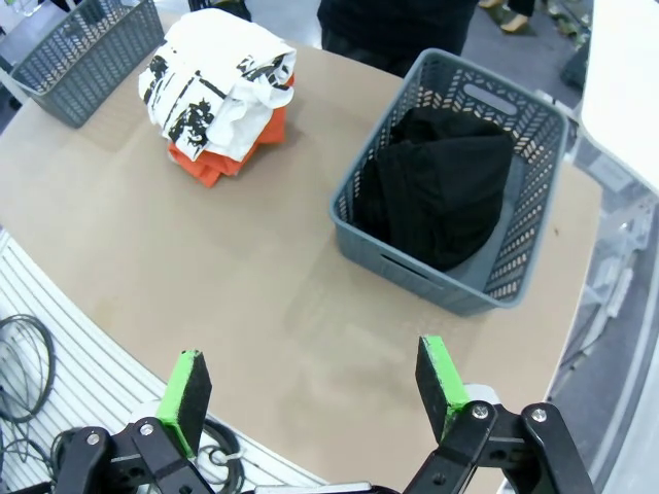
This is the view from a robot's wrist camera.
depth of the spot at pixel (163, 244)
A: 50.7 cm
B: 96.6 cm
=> A
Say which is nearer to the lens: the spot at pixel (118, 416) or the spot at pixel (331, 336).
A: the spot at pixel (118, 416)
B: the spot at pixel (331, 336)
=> B
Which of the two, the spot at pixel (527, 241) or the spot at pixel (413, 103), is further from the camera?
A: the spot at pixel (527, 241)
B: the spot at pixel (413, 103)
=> B
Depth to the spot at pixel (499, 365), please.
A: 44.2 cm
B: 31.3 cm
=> A
